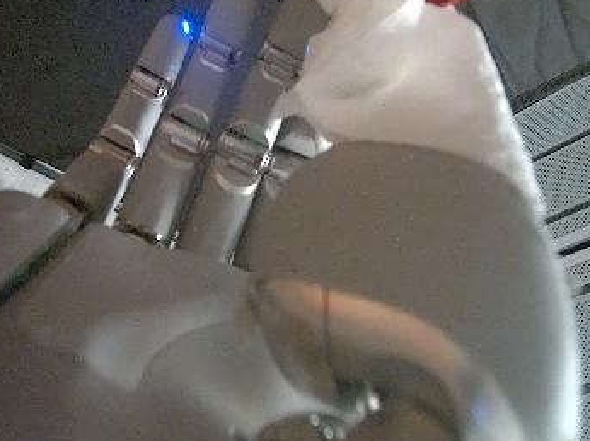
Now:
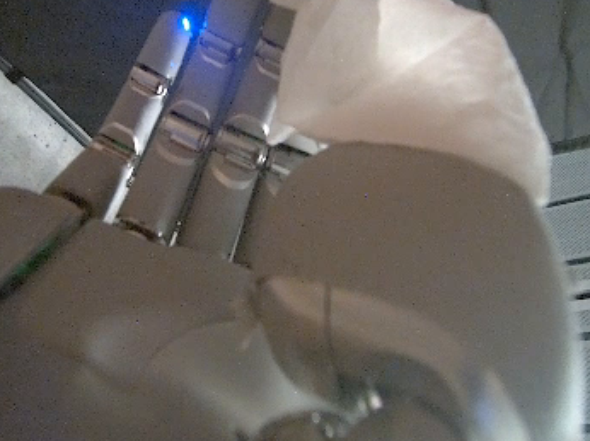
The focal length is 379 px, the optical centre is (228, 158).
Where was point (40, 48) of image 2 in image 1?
[43, 130]
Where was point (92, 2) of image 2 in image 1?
[77, 76]
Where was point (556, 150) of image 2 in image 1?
[573, 78]
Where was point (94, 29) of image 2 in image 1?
[86, 99]
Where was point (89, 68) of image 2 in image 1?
[91, 135]
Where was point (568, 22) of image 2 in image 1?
out of view
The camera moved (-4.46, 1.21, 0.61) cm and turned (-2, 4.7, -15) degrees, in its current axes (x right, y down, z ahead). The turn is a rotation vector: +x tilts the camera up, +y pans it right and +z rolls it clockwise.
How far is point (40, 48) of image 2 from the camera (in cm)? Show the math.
In image 1: (43, 130)
Lens distortion: small, but non-square pixels can throw off triangulation
Depth by eye ≈ 69.5 cm
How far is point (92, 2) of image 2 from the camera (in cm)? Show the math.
In image 1: (77, 76)
Lens distortion: small, but non-square pixels can throw off triangulation
Depth by eye ≈ 61.5 cm
